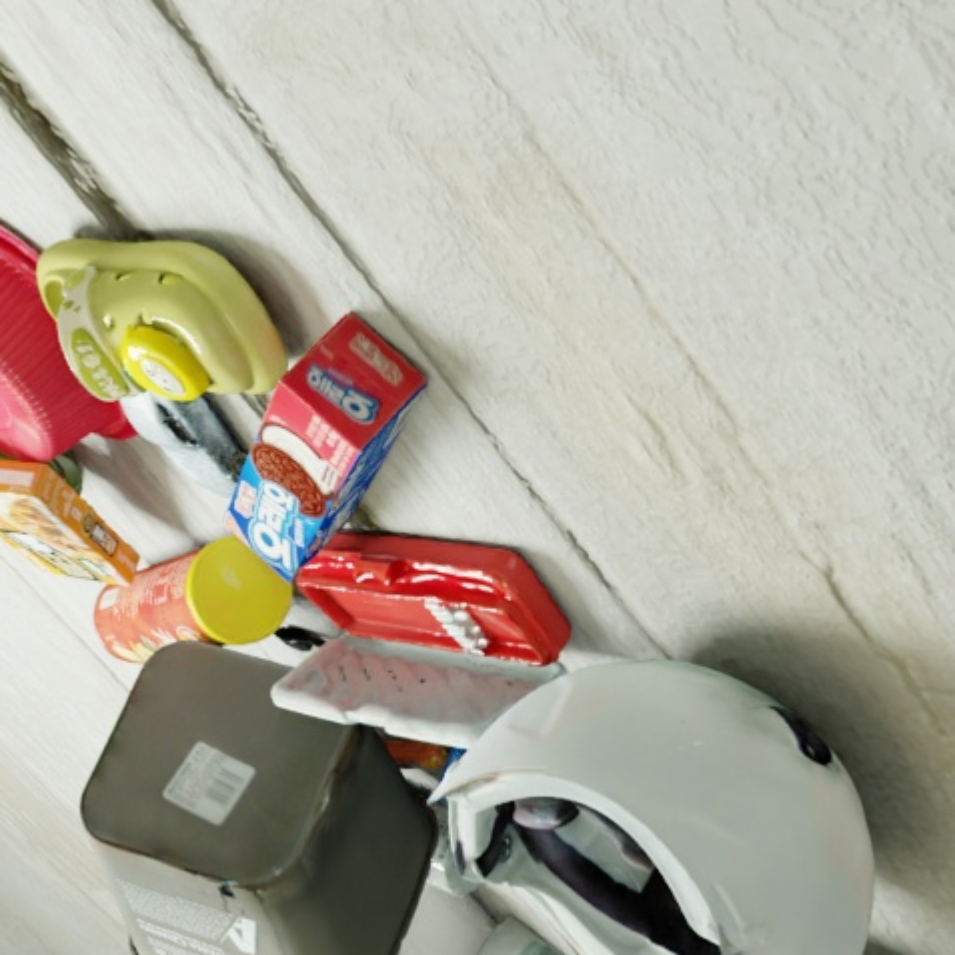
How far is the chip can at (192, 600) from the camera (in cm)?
127.2
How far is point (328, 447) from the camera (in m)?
0.954
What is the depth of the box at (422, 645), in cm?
105.6
